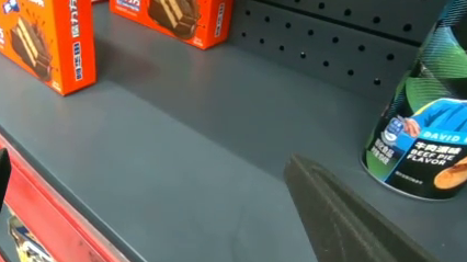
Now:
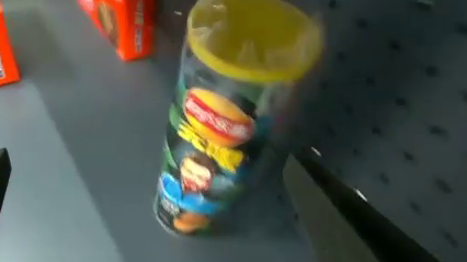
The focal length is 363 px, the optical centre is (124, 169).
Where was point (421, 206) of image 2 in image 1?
out of view
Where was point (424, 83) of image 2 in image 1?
out of view
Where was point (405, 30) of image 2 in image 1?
out of view
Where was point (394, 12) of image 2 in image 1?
out of view
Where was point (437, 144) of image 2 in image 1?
out of view
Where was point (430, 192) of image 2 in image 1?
out of view
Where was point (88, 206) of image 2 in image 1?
hidden
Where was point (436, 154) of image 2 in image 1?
out of view
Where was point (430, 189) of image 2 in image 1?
out of view
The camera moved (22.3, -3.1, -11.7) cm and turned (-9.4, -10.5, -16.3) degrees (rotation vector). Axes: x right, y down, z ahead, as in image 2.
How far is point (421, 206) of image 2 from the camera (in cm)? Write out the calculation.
Same point in image 1: out of view, so can't triangulate
Depth ≈ 21.0 cm
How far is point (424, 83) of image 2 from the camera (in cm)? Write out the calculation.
Same point in image 1: out of view, so can't triangulate
Depth ≈ 19.0 cm
